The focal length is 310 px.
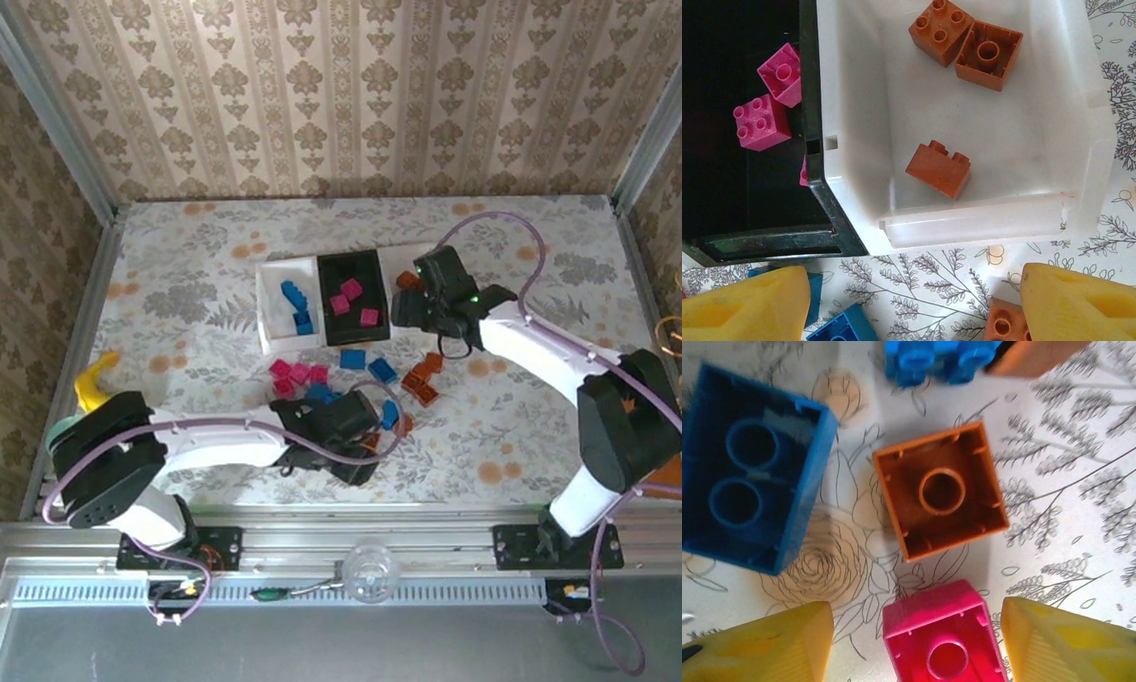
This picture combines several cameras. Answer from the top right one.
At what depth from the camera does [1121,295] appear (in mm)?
70

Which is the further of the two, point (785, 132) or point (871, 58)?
point (785, 132)

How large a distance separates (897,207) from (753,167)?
122mm

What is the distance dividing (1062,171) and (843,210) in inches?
4.52

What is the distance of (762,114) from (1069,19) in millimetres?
202

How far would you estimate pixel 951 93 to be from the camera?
0.686ft

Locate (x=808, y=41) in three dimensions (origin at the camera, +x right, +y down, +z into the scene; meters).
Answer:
(-0.051, -0.065, 0.154)

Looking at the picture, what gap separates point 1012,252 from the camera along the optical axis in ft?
0.623

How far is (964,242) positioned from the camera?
16.5 cm

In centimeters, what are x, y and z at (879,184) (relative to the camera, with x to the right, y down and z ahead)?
(-1.7, 0.8, 17.9)

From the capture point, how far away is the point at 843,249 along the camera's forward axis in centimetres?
18.1

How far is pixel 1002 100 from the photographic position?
20.0 centimetres

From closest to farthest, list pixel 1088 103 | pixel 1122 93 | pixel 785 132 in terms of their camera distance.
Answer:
1. pixel 1088 103
2. pixel 1122 93
3. pixel 785 132

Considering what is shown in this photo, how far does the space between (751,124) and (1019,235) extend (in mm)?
197

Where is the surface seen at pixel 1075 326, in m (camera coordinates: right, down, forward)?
(0.035, 0.033, 0.065)

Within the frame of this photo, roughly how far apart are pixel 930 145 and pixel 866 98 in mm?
46

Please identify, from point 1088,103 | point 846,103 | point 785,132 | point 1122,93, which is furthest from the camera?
point 785,132

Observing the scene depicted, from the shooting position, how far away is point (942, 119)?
0.209m

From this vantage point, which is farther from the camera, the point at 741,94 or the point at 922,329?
the point at 741,94

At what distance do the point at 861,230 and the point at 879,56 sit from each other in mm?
123

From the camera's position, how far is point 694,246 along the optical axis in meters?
0.192

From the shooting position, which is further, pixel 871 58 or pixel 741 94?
pixel 741 94

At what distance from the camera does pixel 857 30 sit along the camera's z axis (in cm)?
17.6
